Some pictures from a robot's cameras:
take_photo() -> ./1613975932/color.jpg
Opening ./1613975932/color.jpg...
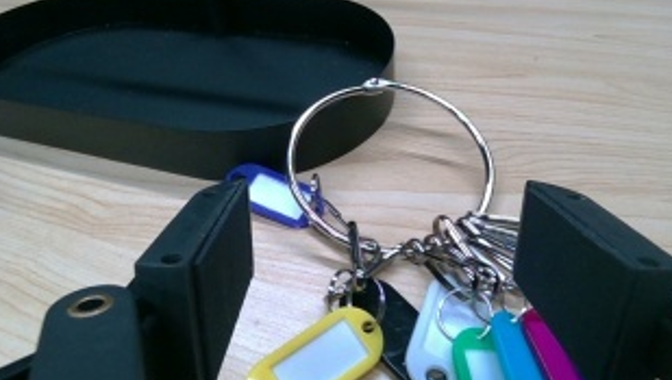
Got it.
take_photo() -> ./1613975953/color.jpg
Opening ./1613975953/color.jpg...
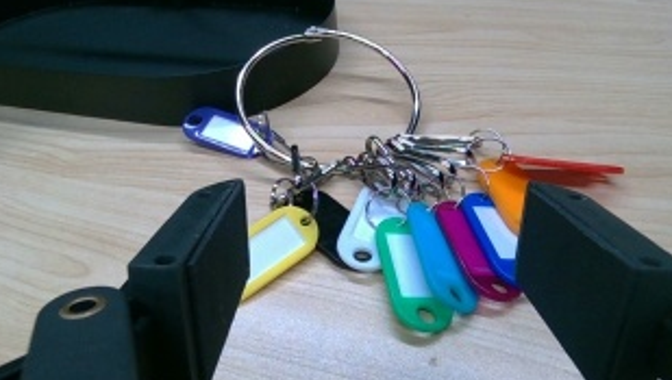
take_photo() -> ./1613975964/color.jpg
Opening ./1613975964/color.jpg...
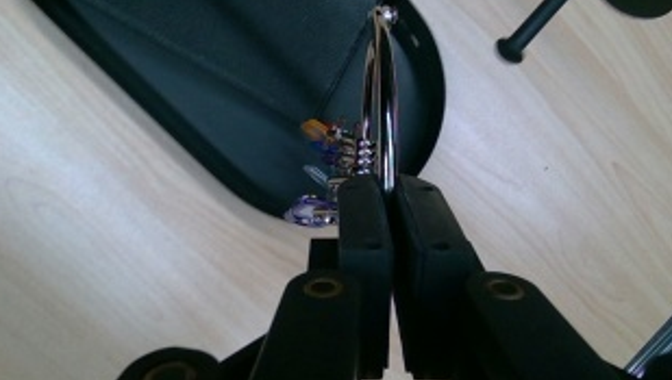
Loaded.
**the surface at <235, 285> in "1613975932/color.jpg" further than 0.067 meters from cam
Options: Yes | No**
Yes

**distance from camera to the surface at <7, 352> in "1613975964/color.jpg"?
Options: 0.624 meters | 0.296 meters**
0.296 meters

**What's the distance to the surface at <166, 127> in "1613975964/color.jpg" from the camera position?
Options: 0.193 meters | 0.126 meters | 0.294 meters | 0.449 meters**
0.294 meters

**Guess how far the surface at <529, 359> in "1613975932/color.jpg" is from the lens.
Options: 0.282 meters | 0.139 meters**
0.139 meters

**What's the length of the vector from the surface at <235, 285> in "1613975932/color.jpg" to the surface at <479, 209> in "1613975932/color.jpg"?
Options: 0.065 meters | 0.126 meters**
0.126 meters

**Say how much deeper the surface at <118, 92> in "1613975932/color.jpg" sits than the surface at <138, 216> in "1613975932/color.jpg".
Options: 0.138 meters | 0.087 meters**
0.087 meters

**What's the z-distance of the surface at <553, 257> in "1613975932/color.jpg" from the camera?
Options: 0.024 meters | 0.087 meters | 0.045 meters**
0.087 meters

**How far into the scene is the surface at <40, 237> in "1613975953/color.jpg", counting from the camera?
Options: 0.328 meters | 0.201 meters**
0.201 meters

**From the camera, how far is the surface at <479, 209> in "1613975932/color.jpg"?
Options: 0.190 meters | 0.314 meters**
0.190 meters

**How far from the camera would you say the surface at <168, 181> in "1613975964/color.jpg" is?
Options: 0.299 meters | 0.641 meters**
0.299 meters

